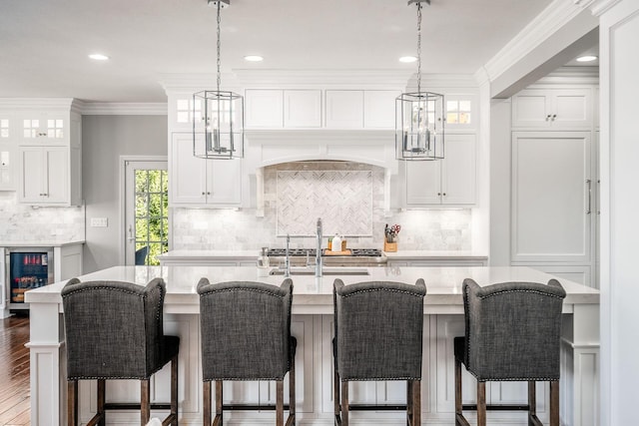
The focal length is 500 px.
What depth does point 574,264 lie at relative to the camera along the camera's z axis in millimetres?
4809

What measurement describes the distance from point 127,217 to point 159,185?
0.59 m

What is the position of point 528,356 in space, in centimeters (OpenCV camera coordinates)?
(98, 68, 235)

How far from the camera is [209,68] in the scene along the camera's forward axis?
15.8ft

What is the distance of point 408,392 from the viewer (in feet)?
8.71

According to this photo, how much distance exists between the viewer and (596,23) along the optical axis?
2887 mm

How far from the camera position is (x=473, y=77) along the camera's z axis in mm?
5117

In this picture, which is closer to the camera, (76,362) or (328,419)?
(76,362)

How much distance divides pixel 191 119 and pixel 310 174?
4.60 ft

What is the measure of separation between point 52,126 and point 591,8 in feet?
19.2

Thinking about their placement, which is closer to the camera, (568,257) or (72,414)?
(72,414)

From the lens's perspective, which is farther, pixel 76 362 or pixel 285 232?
pixel 285 232

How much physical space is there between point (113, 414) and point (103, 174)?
4184mm

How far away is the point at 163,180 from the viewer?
21.2 feet

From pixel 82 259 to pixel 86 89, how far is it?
222cm

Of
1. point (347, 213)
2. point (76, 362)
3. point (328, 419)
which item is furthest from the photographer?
point (347, 213)

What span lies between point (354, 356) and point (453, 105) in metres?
3.61

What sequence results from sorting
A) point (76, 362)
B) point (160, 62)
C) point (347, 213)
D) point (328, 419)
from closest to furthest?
point (76, 362), point (328, 419), point (160, 62), point (347, 213)

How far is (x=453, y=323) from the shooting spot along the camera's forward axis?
2881 millimetres

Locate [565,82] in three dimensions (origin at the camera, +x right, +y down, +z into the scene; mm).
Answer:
(2369, -1259, 4809)

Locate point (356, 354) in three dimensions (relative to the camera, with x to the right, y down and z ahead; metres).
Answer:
(0.17, 0.66, 2.33)

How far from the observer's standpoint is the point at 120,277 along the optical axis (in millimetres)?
3059

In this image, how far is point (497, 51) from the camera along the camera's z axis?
14.0ft
